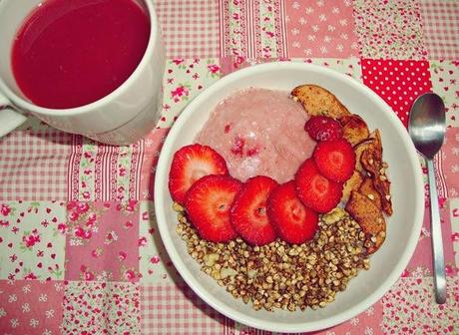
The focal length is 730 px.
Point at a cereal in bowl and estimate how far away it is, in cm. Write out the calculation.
Location: (280, 202)
Edges: (274, 308), (286, 93)
Size in the image = sqrt((286 - 274)^2 + (308 - 93)^2) = 215 px
Real size ≈ 12.8 cm
Depth = focal length * real size / size in the image = 730 * 12.8 / 215 = 43.5 cm
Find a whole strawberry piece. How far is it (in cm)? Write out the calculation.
Location: (253, 211)
Edges: (252, 244), (254, 176)
Size in the image = sqrt((254 - 252)^2 + (244 - 176)^2) = 68 px
Real size ≈ 3.9 cm
Depth = focal length * real size / size in the image = 730 * 3.9 / 68 = 41.9 cm
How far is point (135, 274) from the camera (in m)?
0.48
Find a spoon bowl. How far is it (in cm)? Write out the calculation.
Location: (427, 124)
Edges: (427, 158), (428, 93)
Size in the image = sqrt((428 - 427)^2 + (158 - 93)^2) = 65 px
Real size ≈ 4.4 cm
Depth = focal length * real size / size in the image = 730 * 4.4 / 65 = 49.4 cm
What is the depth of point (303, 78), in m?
0.46
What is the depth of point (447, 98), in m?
0.51
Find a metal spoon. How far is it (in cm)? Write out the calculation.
Location: (430, 147)
Edges: (426, 93), (440, 302)
Size in the image = sqrt((440 - 426)^2 + (302 - 93)^2) = 209 px
Real size ≈ 14.2 cm
Depth = focal length * real size / size in the image = 730 * 14.2 / 209 = 49.6 cm
